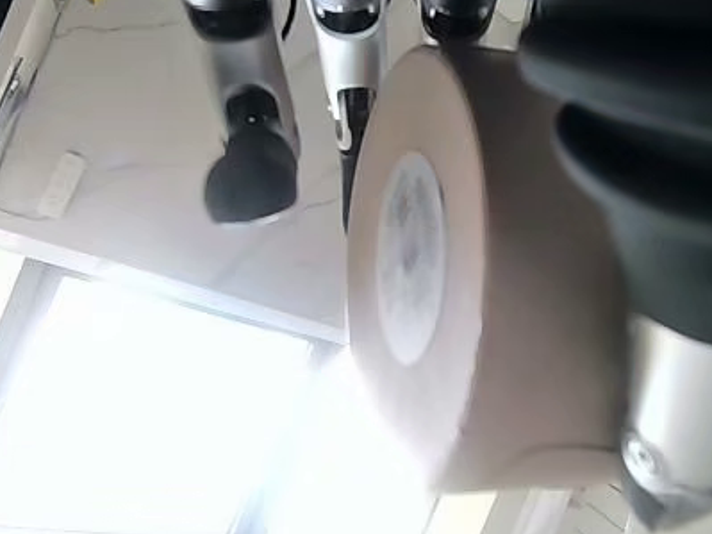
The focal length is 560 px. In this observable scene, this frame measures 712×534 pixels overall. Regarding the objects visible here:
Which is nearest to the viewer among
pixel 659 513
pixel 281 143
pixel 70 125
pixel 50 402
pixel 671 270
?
pixel 671 270

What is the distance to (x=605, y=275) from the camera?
0.074m

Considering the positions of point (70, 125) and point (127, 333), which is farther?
point (127, 333)

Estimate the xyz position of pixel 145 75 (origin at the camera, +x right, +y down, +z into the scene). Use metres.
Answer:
(-0.495, -0.460, 1.409)

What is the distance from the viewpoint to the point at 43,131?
137.3 centimetres

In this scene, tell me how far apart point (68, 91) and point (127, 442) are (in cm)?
96.3

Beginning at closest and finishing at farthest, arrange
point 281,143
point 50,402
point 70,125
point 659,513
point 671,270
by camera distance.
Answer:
point 671,270, point 659,513, point 281,143, point 70,125, point 50,402

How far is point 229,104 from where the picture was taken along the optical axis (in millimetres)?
136

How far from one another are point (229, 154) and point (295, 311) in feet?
4.960

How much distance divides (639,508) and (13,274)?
1.657 meters

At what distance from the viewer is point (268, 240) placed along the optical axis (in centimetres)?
156.8

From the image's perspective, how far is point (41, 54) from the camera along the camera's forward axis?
1.331 meters

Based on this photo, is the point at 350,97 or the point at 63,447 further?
the point at 63,447

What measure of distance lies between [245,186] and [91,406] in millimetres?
1726

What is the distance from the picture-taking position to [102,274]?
1.472 m

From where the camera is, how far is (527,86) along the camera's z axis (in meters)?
0.082

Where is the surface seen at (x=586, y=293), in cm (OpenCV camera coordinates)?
(3.3, 0.4, 7.4)

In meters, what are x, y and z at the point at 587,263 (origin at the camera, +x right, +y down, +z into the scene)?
(0.033, -0.001, 0.074)

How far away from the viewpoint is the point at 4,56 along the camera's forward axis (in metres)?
1.227

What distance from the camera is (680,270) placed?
5.5cm

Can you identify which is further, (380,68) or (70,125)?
(70,125)

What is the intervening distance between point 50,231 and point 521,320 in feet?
5.024

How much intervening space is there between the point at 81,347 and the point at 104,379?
0.110 metres
